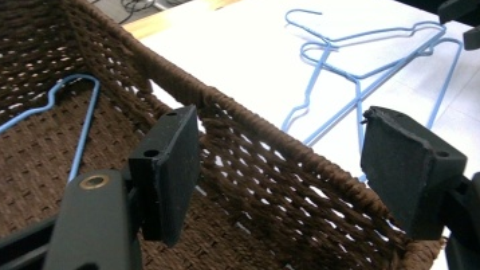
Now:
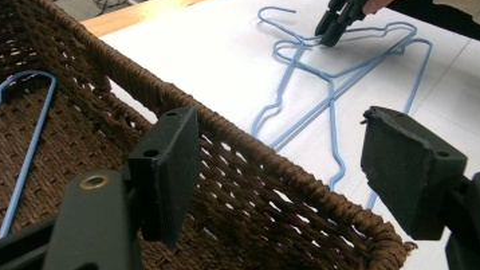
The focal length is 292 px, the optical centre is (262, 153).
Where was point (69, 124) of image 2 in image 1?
[111, 123]
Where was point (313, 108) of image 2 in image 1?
[340, 109]
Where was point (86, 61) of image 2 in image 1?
[132, 66]
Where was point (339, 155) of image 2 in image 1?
hidden
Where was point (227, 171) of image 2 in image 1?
[265, 168]
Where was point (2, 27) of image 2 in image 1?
[55, 36]
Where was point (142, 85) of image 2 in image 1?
[186, 88]
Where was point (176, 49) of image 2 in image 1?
[207, 52]
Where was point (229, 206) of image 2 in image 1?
[265, 201]
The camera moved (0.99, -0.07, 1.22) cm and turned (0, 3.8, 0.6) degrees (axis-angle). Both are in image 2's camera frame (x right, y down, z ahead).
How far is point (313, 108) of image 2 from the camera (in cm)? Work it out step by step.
Same point in image 1: (340, 109)
Lens distortion: small
Without the rotation = (340, 109) rotated by (0, -3.8, -0.6) degrees = (319, 109)
Shift in x = 319 − 313 = 6 px, too small to triangulate
Estimated depth ≈ 34.5 cm
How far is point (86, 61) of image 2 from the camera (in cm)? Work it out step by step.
Same point in image 1: (132, 66)
Lens distortion: small
Without the rotation = (132, 66) rotated by (0, -3.8, -0.6) degrees = (107, 65)
Shift in x = 107 − 86 = 21 px
Pixels from centre = 107 − 262 = -155 px
Depth = (focal length × move right − pixels from centre × move ahead) ÷ shift = (292 × 0.99 − (-155) × 1.22) ÷ 21 = (289.08 − (-189.1)) ÷ 21 = 478.18 ÷ 21 = 22.8 cm
